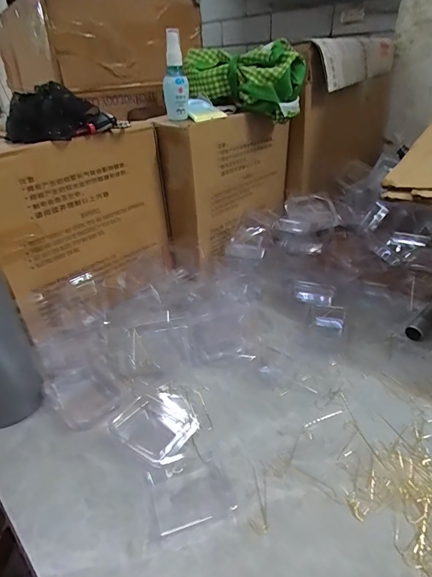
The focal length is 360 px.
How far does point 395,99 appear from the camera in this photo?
2.980ft

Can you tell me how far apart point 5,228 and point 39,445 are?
0.881 feet

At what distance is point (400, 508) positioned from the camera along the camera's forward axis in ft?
1.083

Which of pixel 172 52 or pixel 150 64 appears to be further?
pixel 150 64

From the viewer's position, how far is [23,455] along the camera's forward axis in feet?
1.311

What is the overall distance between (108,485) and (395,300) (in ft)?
1.608

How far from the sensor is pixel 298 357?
0.496 m

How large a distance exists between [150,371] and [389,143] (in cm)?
88.5

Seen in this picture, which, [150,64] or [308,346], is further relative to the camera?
[150,64]

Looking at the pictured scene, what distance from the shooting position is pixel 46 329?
1.690 ft

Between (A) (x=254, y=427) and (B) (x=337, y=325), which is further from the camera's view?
(B) (x=337, y=325)

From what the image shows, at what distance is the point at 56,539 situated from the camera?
0.321 metres

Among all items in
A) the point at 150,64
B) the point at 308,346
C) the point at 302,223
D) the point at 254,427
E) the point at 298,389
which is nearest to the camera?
the point at 254,427

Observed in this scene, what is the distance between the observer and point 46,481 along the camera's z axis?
36.8 centimetres

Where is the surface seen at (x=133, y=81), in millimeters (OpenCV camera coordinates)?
(-170, -427, 747)

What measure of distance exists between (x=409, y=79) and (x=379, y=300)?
0.613 meters

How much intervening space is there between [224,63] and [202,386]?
542 millimetres

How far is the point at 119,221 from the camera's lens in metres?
0.579

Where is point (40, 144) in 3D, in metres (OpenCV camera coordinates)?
(-0.222, -0.182, 0.458)

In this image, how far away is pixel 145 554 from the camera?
12.14 inches

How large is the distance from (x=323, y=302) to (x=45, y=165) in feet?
1.459

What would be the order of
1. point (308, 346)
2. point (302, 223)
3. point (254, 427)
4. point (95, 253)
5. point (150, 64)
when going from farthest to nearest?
1. point (150, 64)
2. point (302, 223)
3. point (95, 253)
4. point (308, 346)
5. point (254, 427)

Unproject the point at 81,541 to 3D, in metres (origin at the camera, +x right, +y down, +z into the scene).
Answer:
(-0.117, 0.219, 0.318)
